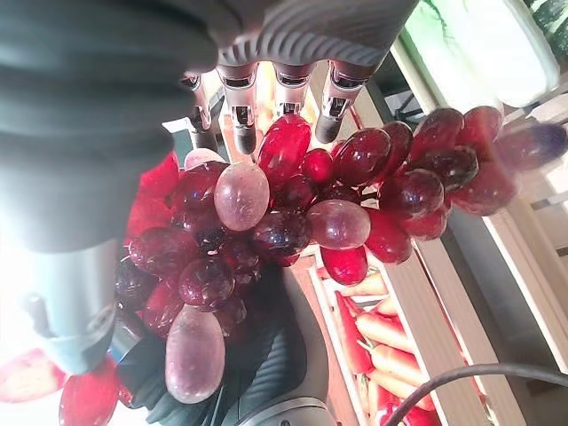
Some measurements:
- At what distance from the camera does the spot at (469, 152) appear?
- 12.2 centimetres
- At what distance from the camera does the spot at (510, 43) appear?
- 34.6 centimetres
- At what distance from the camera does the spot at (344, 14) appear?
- 6.9 centimetres
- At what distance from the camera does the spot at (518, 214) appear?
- 42.9 centimetres
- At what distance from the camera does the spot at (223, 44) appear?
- 6.2 centimetres
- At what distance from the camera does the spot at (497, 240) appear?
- 35.4 centimetres
